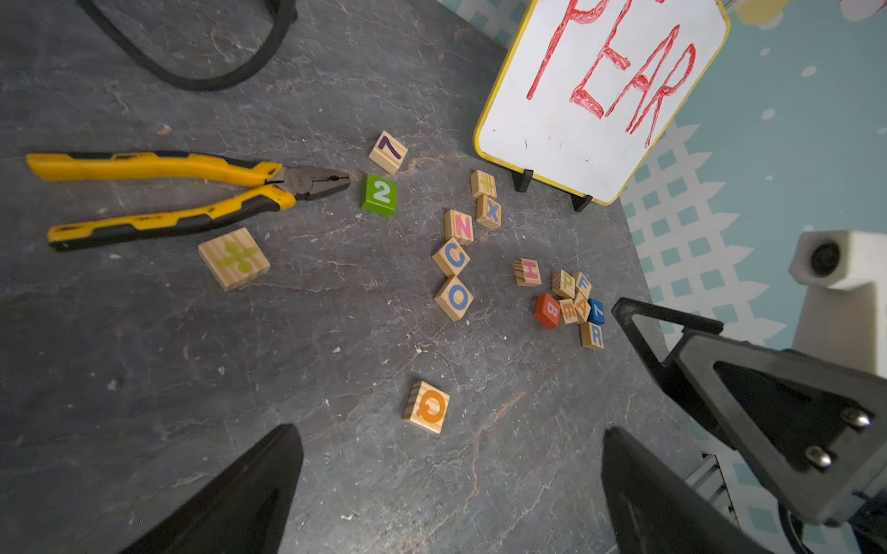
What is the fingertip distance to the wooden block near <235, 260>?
185 millimetres

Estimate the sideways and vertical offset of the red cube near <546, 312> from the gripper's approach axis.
right 120 millimetres / down 125 millimetres

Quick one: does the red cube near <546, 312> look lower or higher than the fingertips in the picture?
higher

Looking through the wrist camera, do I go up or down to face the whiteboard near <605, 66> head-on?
up

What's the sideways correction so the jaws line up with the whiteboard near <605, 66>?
right 188 millimetres

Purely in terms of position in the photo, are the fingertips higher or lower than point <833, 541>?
higher

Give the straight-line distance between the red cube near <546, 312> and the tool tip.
304 millimetres

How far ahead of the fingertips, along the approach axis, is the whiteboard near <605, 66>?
369 millimetres

